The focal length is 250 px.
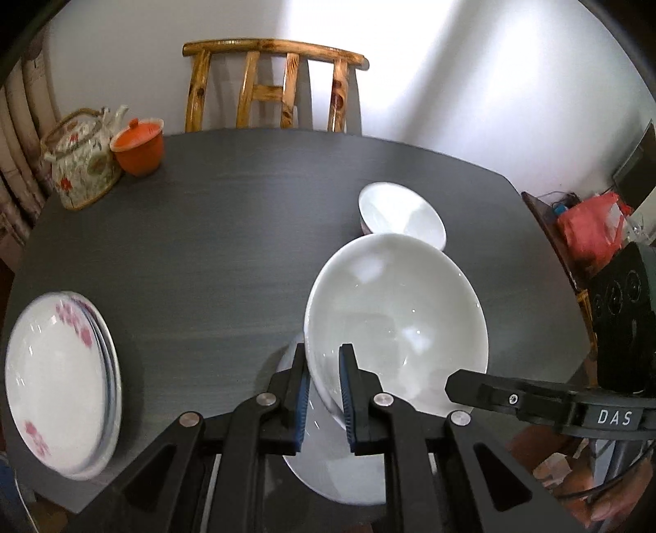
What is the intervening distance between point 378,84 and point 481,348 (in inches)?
24.83

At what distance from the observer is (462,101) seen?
0.48m

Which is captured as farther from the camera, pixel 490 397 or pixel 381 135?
pixel 381 135

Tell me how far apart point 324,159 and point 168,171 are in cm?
24.2

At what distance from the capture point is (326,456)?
0.426 ft

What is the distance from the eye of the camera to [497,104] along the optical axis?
465 millimetres

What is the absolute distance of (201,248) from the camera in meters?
0.24

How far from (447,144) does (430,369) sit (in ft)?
2.47

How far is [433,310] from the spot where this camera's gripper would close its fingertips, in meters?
0.07

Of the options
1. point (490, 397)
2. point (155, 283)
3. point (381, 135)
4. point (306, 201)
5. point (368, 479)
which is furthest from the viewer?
point (381, 135)

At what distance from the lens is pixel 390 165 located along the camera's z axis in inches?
15.61

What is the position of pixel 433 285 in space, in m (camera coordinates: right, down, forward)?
(0.065, 0.001, 0.139)

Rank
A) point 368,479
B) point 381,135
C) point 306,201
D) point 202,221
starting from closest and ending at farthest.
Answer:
point 368,479
point 202,221
point 306,201
point 381,135

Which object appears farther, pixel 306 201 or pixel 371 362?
pixel 306 201

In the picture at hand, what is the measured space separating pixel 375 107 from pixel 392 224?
17.64 inches

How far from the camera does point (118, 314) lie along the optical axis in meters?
0.18

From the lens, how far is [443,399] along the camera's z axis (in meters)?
0.13

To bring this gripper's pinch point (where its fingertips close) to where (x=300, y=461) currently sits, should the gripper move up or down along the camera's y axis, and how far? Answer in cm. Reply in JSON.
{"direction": "down", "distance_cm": 7.2}

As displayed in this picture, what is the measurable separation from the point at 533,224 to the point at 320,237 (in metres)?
0.58

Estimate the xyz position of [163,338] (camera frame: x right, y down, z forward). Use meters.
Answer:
(-0.142, 0.049, 0.188)

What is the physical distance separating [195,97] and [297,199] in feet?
1.21

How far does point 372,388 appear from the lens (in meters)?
0.08

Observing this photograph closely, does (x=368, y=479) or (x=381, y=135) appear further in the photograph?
(x=381, y=135)

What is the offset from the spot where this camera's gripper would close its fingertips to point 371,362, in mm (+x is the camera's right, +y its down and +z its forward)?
(29, 12, 11)

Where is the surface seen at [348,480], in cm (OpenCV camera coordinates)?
(1.6, 12.4, 12.2)

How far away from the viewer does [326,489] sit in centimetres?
11.4

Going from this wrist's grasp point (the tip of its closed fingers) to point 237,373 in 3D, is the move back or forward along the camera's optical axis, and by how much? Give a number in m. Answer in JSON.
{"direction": "forward", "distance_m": 0.059}
